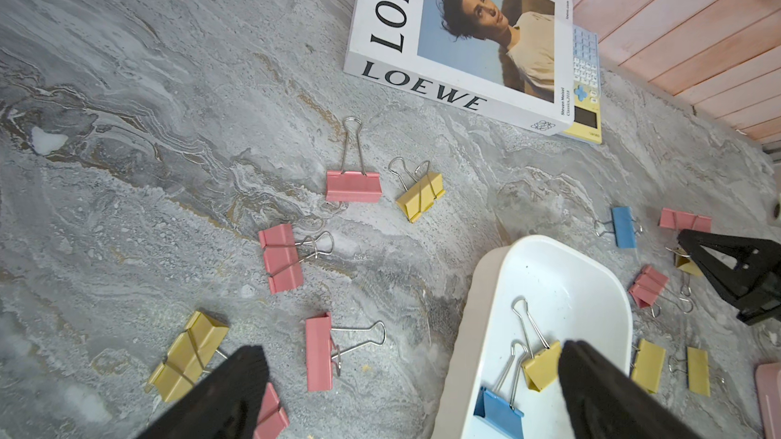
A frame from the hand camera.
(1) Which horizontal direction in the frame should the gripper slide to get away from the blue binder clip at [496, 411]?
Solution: left
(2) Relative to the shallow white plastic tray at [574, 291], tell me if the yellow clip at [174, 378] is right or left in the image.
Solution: left
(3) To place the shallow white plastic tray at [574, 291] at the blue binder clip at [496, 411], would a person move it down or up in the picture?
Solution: down
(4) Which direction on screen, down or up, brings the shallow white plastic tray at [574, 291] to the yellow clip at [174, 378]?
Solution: down
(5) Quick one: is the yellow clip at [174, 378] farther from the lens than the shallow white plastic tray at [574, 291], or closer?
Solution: closer
